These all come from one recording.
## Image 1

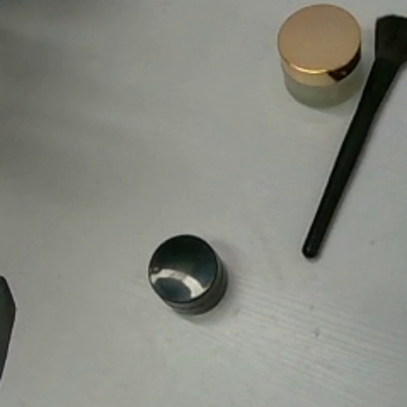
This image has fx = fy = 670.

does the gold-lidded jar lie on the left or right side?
Right.
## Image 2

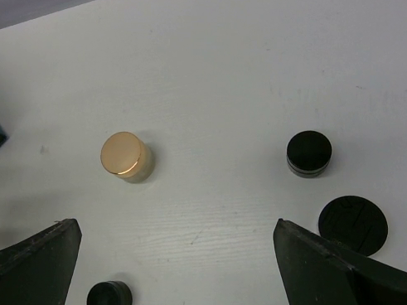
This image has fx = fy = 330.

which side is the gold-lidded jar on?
Left.
